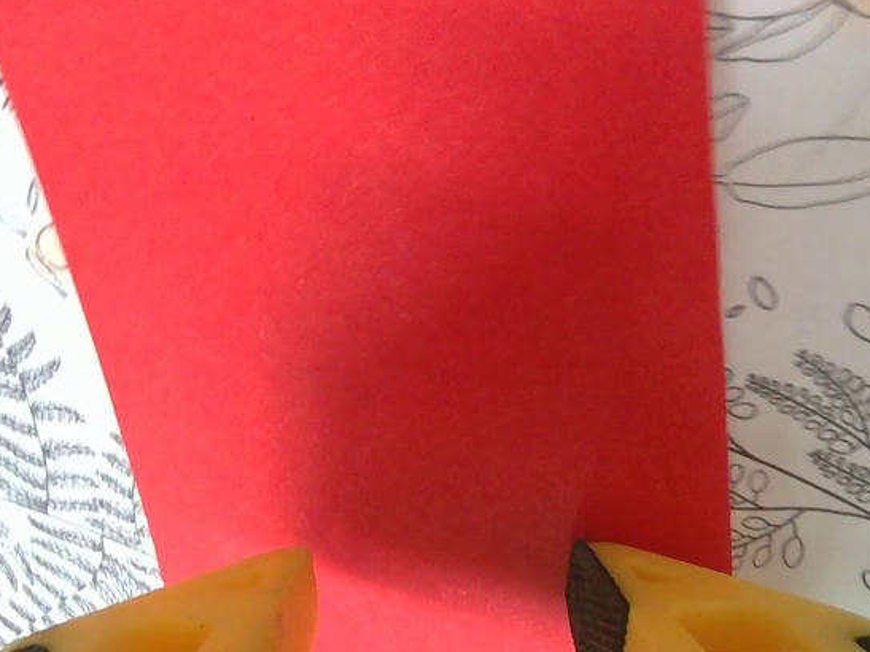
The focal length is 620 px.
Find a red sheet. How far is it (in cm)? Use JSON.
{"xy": [382, 209], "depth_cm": 8.6}
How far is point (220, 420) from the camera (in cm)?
10.1
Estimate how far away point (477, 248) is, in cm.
8.5
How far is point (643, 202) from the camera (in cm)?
7.9
